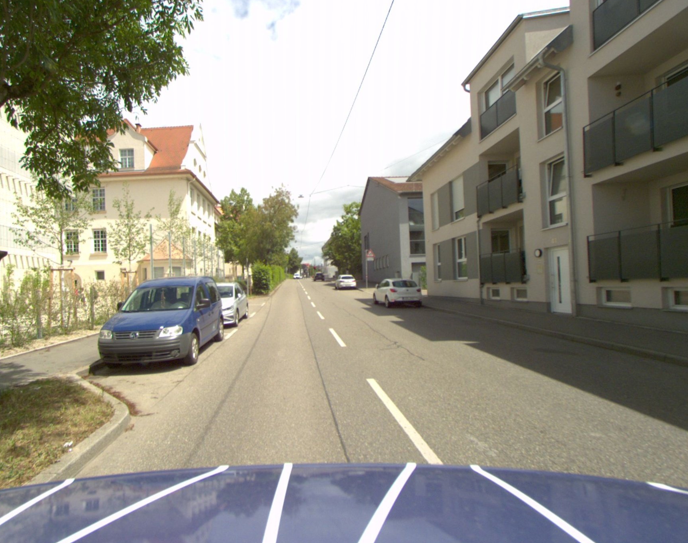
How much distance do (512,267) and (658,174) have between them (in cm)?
512

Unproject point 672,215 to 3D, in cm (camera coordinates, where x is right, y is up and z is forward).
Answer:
(822, 141, 1082)

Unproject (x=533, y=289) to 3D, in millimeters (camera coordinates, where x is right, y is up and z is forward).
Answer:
(6204, -646, 13452)

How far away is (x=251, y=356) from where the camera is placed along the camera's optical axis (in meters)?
8.06

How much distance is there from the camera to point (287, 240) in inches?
1364

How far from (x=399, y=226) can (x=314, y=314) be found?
20303 mm

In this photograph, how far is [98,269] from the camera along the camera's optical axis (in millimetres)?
31448

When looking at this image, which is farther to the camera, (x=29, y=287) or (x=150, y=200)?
(x=150, y=200)

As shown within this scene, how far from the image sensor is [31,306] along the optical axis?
25.2ft

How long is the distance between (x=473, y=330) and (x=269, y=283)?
20.1 metres

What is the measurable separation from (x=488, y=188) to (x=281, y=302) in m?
13.8

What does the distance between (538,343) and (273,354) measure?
639cm

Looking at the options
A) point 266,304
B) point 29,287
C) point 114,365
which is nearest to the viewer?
point 114,365

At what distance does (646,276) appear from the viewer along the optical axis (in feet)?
30.9

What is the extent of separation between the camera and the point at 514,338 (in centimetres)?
1023

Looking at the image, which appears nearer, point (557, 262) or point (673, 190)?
point (673, 190)

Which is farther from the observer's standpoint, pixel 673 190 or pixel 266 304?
pixel 266 304

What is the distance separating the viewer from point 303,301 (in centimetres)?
2484

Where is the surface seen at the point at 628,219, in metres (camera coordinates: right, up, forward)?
(7.36, 1.36, 11.03)

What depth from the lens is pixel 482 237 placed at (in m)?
16.7

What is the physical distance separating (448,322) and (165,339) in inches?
397

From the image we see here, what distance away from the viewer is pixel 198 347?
23.3 ft

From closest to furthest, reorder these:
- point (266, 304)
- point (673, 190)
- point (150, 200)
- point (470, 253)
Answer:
point (673, 190) < point (470, 253) < point (266, 304) < point (150, 200)
